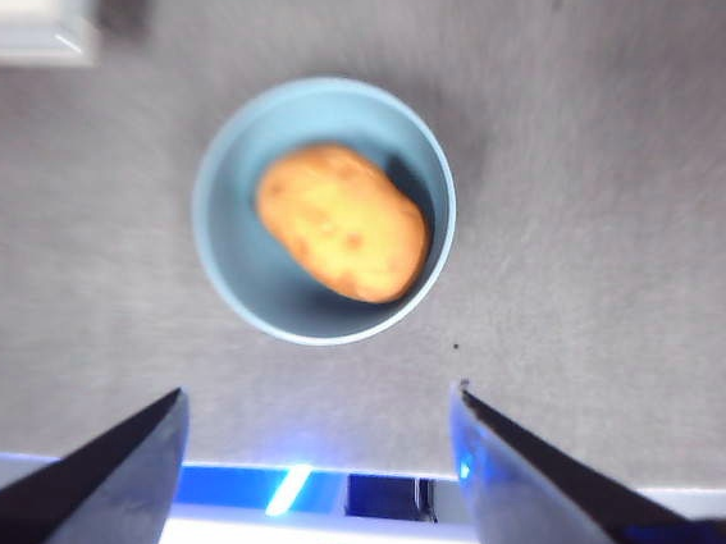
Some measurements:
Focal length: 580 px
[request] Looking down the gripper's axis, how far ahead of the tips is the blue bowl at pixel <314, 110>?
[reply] About 17.9cm.
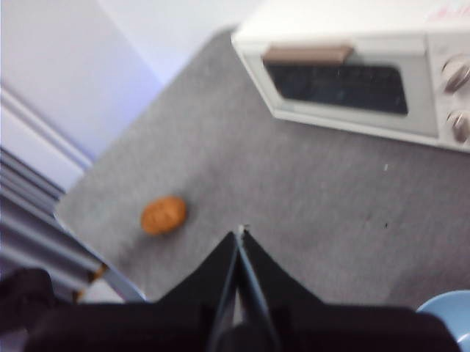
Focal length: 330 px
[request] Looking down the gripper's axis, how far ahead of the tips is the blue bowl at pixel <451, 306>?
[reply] About 13.4cm.
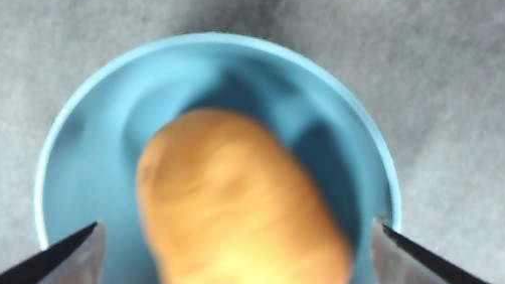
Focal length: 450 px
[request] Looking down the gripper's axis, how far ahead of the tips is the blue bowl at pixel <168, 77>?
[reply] About 5.1cm.
